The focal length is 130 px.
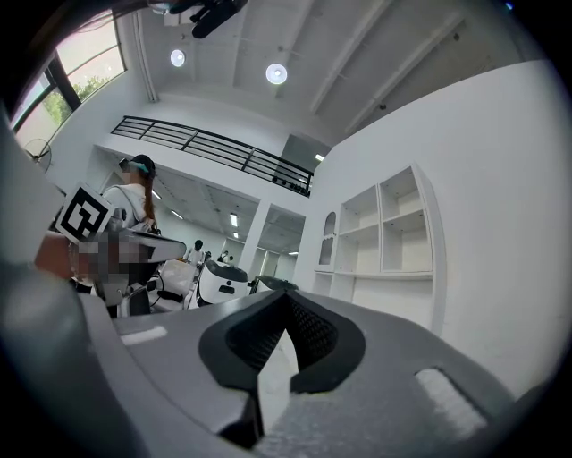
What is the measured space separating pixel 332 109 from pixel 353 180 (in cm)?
366.3

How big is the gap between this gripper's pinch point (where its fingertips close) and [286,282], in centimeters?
153.8

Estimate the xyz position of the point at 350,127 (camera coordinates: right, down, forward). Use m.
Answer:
(2.115, -3.209, 3.620)

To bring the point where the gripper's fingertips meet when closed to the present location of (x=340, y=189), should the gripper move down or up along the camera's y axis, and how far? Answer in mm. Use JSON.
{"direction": "up", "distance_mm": 540}

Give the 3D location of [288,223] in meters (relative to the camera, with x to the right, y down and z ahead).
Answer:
(0.055, -0.062, 3.583)

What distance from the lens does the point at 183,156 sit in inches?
83.59

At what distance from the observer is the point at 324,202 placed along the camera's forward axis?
2.020 m

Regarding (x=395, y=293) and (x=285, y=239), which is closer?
(x=395, y=293)

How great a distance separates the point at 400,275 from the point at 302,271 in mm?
1542

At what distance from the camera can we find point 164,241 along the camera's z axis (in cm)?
16.2

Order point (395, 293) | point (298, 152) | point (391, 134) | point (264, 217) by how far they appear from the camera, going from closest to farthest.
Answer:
point (395, 293), point (391, 134), point (264, 217), point (298, 152)

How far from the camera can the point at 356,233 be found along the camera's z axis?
0.968 meters

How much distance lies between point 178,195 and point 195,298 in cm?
389.3

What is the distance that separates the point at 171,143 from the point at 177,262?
2782mm

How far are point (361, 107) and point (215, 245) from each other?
744.4cm

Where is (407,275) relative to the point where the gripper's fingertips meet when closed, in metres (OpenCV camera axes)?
(0.577, 0.185, 0.385)

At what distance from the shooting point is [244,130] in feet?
10.023

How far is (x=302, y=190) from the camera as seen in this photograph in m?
3.004

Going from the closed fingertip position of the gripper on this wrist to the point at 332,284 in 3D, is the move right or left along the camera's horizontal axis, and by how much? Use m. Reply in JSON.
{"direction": "right", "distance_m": 0.359}

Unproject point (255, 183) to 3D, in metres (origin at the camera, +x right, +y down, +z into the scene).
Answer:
(-0.582, -0.782, 2.447)

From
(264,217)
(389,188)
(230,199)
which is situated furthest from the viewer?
(230,199)

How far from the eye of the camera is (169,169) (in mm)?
2044

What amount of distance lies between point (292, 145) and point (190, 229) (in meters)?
5.415

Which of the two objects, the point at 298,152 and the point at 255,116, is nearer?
the point at 255,116

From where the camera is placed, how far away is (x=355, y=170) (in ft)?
4.914

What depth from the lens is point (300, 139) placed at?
141.86 inches

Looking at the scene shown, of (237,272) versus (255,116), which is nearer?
(237,272)
